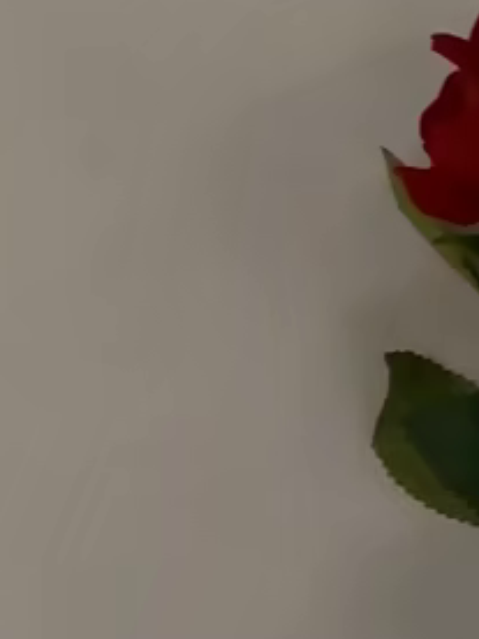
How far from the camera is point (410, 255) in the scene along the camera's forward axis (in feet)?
0.799

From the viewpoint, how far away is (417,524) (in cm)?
24.2

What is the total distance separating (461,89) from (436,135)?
11mm

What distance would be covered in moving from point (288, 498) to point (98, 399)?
2.27 inches

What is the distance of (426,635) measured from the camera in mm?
241

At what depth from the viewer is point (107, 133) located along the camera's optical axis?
0.250m

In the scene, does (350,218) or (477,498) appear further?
(350,218)

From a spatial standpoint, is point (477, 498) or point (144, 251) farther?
point (144, 251)

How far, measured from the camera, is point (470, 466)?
202 mm

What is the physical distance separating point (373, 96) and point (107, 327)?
0.096 metres

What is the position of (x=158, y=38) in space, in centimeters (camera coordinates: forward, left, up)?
(25.0, 2.3, 7.9)

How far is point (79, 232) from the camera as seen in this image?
250mm

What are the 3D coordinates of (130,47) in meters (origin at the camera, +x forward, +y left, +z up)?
(0.250, 0.031, 0.077)

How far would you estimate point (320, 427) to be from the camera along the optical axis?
0.802 ft

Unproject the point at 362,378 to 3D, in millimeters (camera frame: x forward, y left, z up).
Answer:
(244, -33, -15)

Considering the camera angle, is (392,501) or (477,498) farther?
(392,501)

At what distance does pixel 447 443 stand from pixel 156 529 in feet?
0.284

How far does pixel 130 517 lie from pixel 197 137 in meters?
0.105

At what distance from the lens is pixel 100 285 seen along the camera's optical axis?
25.0 centimetres

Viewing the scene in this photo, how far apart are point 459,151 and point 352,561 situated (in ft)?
0.374

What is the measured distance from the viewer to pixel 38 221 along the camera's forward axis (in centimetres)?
25.1
